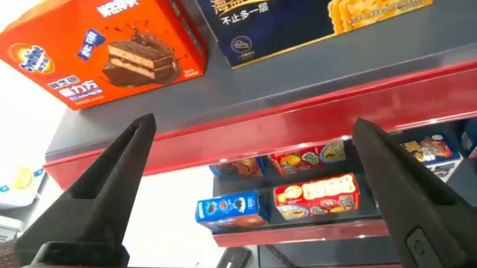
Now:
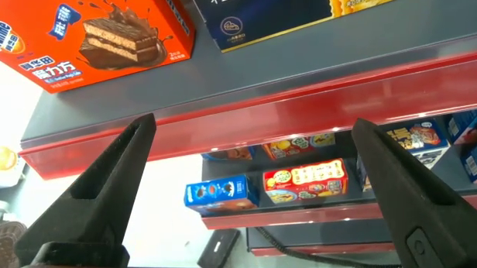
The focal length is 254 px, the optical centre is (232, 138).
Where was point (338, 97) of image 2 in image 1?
[343, 107]
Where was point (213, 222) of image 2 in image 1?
[224, 239]
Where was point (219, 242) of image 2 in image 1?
[230, 262]
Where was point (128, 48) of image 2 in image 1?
[146, 67]
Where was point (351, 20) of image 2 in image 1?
[353, 36]
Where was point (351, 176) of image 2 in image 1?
[363, 192]
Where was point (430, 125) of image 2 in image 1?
[440, 137]
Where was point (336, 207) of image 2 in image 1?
[349, 223]
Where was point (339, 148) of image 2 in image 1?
[350, 163]
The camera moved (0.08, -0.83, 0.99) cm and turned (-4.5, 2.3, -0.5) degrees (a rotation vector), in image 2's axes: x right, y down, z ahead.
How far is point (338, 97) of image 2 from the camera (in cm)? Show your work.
Match in image 1: (343, 107)
Lens distortion: small
Corrected for the turn = (343, 107) rotated by (4.5, -2.3, 0.5) degrees = (333, 88)
Disparity in y = 88 - 97 = -9 px, too small to triangulate
Estimated depth ≈ 17.9 cm
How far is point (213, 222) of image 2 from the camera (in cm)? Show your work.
Match in image 1: (224, 239)
Lens distortion: small
Corrected for the turn = (224, 239) rotated by (4.5, -2.3, 0.5) degrees = (213, 217)
Disparity in y = 217 - 222 = -5 px, too small to triangulate
Estimated depth ≈ 57.5 cm
